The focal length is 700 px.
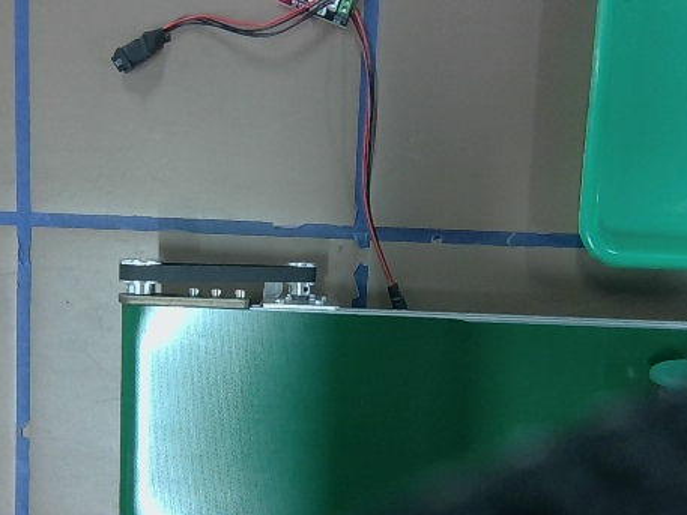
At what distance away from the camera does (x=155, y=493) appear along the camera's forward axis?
42.7 centimetres

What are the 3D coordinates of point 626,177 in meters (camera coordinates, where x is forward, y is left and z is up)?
(0.504, -0.196, 0.055)

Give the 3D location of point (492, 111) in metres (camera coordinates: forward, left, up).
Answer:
(0.497, -0.102, 0.101)

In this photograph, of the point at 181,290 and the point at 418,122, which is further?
the point at 418,122

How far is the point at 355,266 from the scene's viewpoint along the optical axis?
49.8 centimetres

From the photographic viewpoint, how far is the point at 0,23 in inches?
18.64

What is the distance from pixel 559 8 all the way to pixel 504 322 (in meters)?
0.223

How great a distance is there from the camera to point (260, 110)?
487 millimetres

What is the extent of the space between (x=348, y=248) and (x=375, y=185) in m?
0.048

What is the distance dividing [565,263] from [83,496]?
0.389m

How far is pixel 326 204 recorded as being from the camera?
19.45 inches

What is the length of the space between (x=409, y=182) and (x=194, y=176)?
15.1 centimetres

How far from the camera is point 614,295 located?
510mm

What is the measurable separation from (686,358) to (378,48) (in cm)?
28.2

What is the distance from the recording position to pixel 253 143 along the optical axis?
1.602 feet

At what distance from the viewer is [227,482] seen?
0.430 meters

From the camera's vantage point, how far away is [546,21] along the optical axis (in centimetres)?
49.5

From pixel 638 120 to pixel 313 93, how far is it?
225 millimetres

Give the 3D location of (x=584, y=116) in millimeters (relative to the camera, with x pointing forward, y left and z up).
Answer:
(501, -166, 97)

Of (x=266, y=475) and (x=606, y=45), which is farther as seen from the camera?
(x=606, y=45)

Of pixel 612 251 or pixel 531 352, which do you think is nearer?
pixel 531 352
